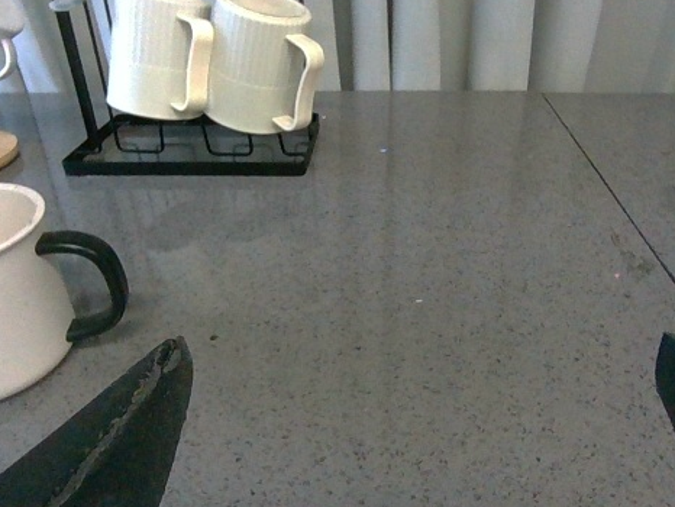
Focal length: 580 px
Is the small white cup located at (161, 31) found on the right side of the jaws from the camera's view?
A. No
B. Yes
A
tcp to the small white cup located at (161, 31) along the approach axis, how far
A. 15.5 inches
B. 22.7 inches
A
